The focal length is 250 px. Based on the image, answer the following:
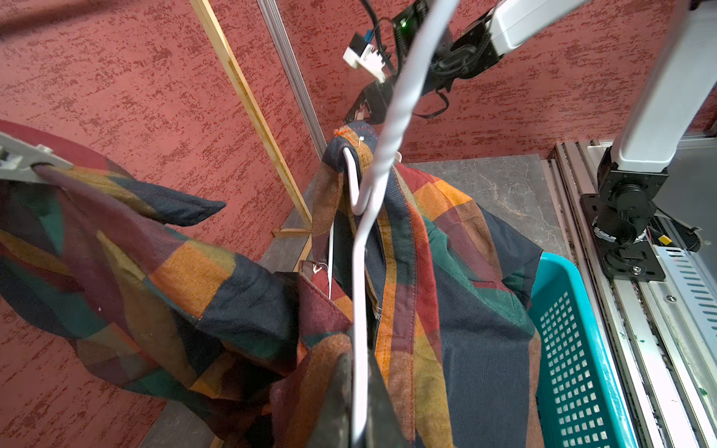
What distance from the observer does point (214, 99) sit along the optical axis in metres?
0.569

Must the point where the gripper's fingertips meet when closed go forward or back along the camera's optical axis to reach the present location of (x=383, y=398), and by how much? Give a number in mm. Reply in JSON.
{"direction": "back", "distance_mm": 25}

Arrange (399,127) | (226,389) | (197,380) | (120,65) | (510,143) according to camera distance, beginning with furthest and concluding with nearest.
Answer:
(510,143)
(120,65)
(226,389)
(197,380)
(399,127)

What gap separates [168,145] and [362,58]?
39.9 cm

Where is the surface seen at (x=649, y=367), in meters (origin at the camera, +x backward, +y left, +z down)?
(-0.335, -0.393, 0.182)

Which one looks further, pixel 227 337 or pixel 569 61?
pixel 569 61

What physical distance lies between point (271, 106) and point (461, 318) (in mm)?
735

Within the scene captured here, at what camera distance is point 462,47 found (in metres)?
0.367

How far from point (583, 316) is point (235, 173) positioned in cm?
69.3

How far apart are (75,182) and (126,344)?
0.959 feet

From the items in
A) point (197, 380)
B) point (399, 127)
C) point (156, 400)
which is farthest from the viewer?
point (156, 400)

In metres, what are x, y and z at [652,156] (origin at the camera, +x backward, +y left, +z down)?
(-0.343, -0.406, -0.084)

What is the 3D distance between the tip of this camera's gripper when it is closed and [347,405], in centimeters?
2.7

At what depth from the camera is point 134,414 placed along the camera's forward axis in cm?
45.5

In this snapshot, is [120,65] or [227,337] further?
[120,65]

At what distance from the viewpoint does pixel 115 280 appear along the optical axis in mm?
164

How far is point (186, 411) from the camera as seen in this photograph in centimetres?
46.4

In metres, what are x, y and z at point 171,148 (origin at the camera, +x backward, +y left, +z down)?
(-0.490, 0.359, -0.135)

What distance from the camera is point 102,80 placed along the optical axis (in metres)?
0.396

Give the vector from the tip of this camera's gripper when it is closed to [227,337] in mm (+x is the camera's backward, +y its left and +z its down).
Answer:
(-83, 91, 26)

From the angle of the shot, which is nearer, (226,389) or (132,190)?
(132,190)

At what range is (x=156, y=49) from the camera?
461 mm

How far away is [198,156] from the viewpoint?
1.765 feet

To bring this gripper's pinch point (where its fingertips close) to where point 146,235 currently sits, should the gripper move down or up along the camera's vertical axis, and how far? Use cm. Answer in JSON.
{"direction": "up", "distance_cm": 4.4}

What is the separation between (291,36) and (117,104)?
1.658ft

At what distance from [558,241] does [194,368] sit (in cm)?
61.4

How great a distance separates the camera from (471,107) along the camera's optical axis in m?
0.702
